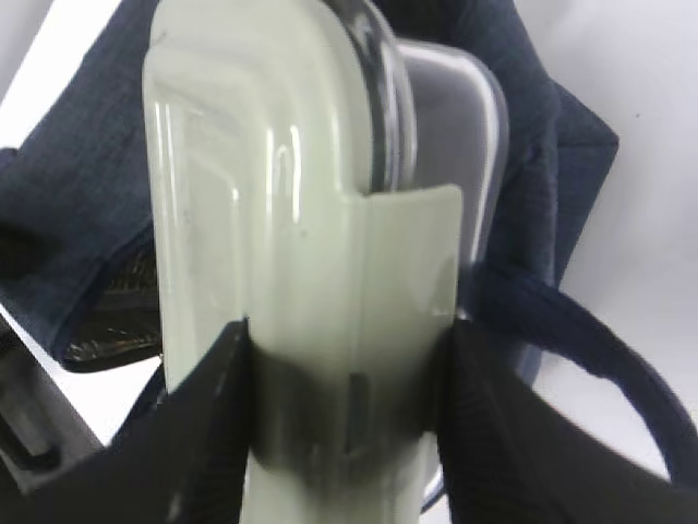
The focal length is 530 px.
farther from viewpoint the spot at pixel (358,344) vs the spot at pixel (9,75)	the spot at pixel (9,75)
the spot at pixel (165,95) to the spot at pixel (358,344) straight line	82 mm
camera distance the spot at pixel (636,459) minus the spot at pixel (165,95)	111 mm
